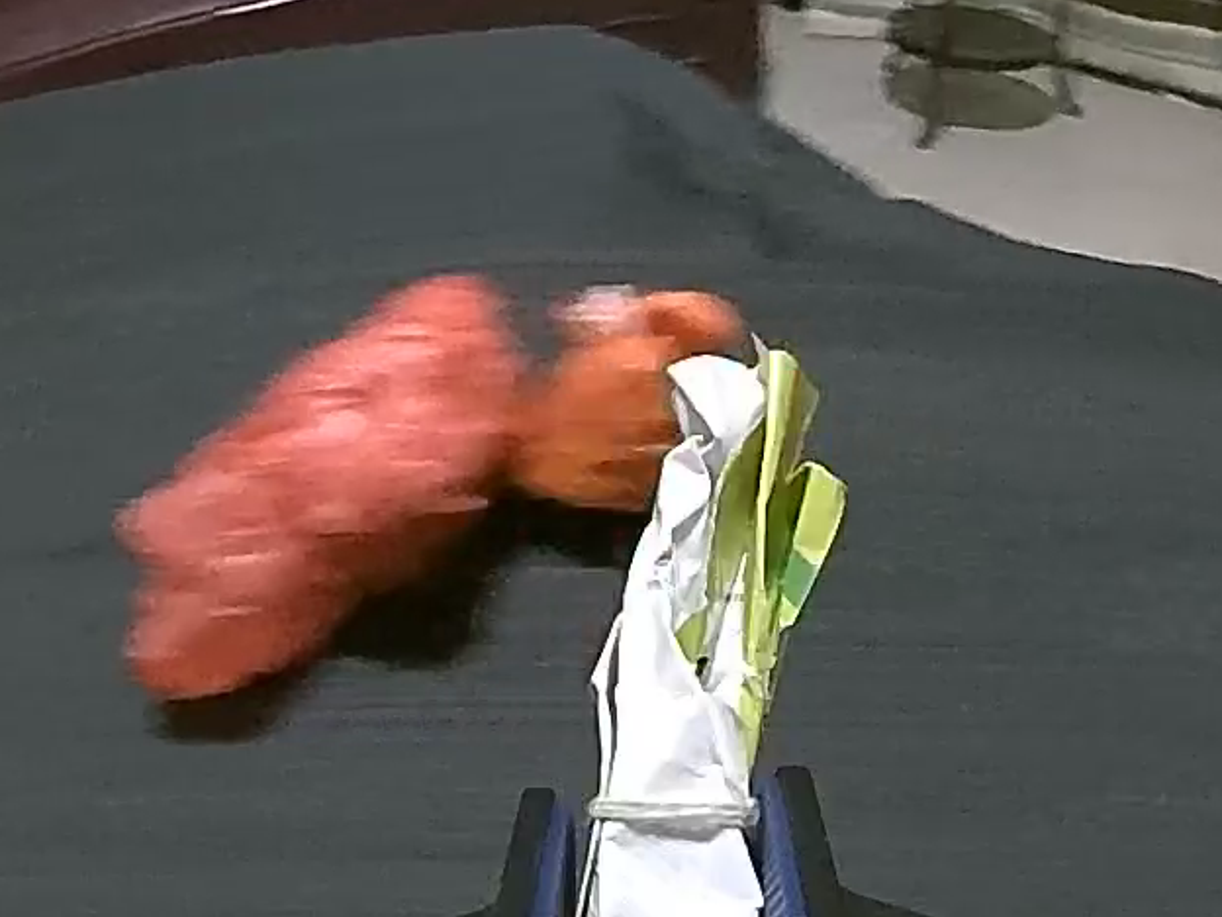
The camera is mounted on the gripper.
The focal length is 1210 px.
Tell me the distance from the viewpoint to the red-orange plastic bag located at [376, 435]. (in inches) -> Approximately 7.5 inches.
